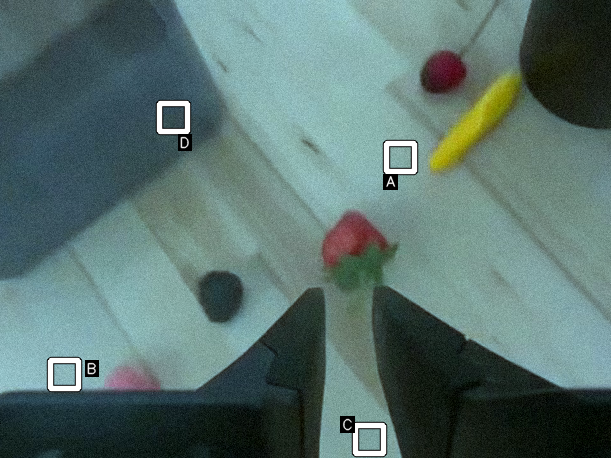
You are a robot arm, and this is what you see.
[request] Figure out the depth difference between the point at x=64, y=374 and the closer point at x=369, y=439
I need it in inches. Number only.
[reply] 1.2
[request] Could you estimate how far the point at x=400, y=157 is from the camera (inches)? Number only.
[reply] 8.7
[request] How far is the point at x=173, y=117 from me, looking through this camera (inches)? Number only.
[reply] 8.1
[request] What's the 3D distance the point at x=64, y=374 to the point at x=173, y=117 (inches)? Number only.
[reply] 6.1
